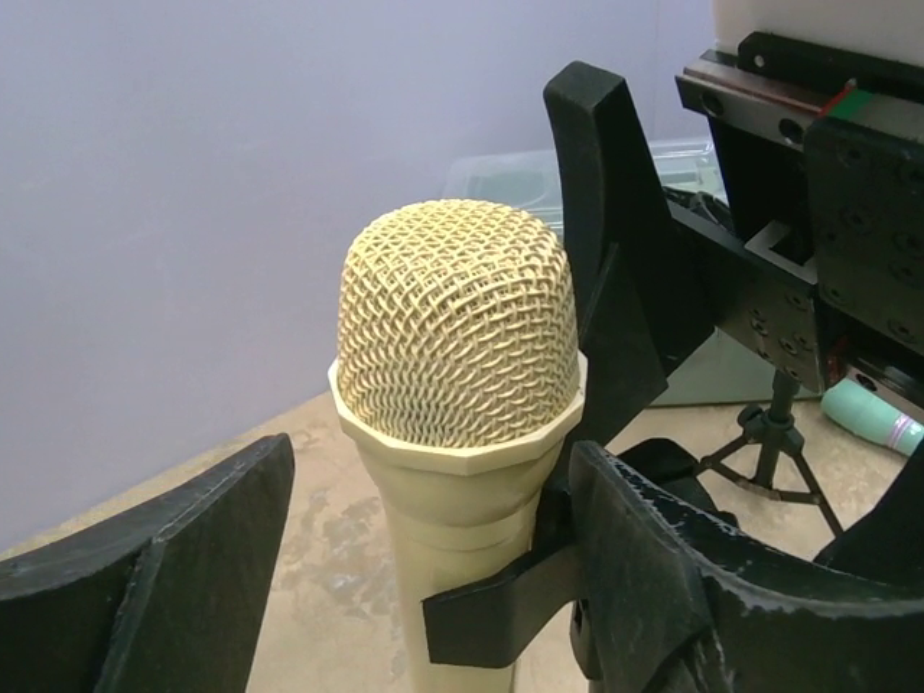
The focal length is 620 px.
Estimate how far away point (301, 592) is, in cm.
50.8
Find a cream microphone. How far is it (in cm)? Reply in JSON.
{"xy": [459, 364], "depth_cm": 10.1}
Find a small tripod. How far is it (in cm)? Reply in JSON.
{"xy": [770, 432], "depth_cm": 47.0}
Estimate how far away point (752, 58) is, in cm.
12.1
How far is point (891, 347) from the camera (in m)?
0.15
